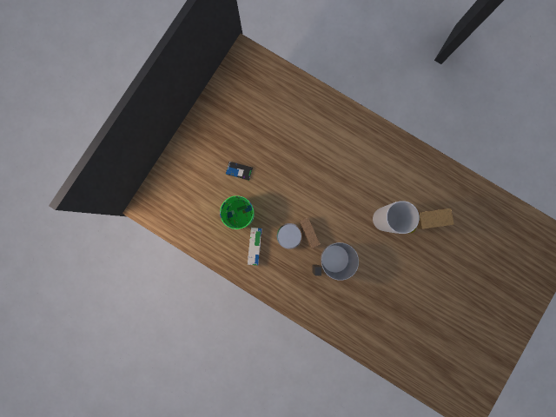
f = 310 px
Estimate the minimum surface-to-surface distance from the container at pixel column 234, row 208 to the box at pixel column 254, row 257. 11 mm
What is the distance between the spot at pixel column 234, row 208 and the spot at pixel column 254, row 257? 181 mm
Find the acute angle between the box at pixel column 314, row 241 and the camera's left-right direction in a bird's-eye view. 67 degrees
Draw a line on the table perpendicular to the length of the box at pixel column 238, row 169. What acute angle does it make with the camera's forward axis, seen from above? 15 degrees
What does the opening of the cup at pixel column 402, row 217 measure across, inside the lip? 91 mm
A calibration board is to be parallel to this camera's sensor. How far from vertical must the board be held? 86 degrees
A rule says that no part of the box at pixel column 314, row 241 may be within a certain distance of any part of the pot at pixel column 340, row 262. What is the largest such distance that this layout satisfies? 19 mm
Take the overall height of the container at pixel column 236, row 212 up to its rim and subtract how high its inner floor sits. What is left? 95 mm
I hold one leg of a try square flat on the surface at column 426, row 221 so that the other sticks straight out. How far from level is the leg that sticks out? 89 degrees
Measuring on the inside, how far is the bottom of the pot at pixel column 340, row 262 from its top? 83 mm
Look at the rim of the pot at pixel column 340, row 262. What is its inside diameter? 113 mm
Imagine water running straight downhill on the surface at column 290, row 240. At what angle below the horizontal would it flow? 0 degrees
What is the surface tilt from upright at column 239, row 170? 90 degrees
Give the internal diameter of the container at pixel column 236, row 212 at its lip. 100 mm
